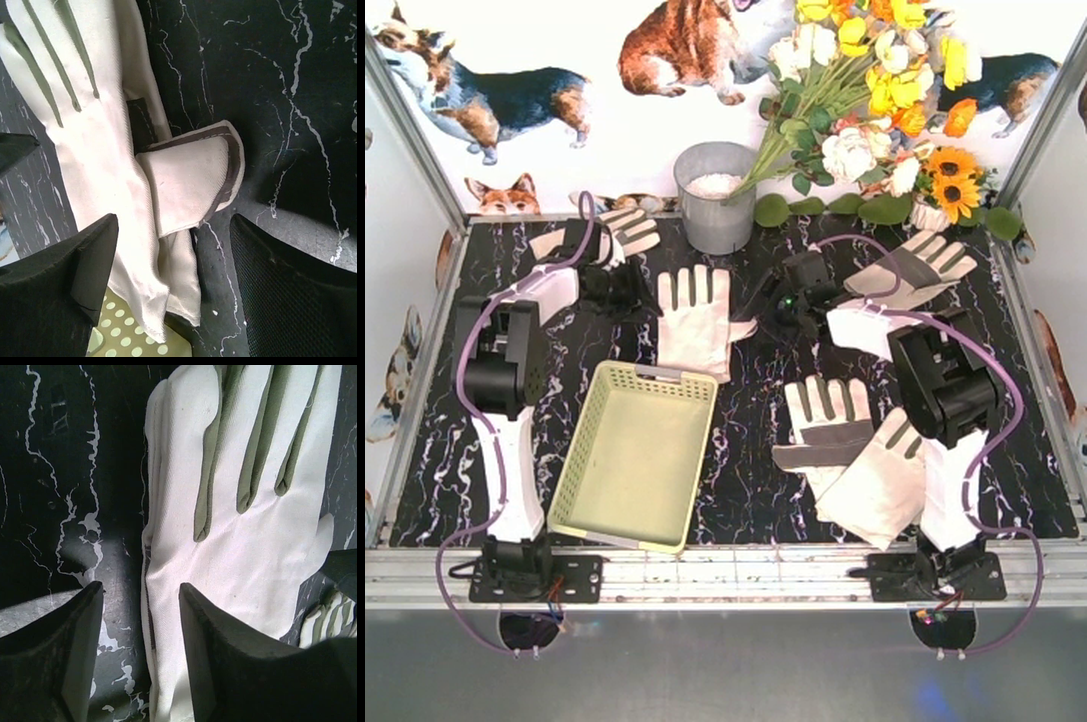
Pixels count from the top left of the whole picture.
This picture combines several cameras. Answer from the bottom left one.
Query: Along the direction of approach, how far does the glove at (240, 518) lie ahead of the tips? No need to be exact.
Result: 5 cm.
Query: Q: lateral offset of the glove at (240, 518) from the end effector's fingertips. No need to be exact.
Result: 6 cm to the right.
